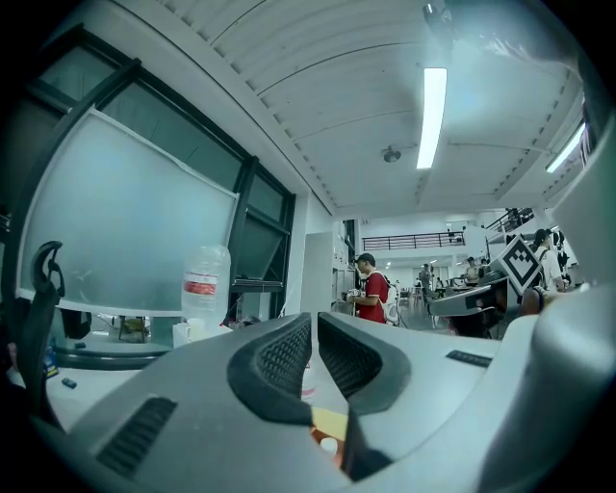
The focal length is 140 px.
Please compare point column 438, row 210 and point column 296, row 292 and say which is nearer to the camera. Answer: Point column 296, row 292.
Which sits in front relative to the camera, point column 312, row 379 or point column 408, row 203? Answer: Point column 312, row 379.
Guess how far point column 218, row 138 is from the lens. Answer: About 3.8 feet.
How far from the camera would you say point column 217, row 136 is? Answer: About 3.8 feet.
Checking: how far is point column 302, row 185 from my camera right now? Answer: About 7.0 feet.
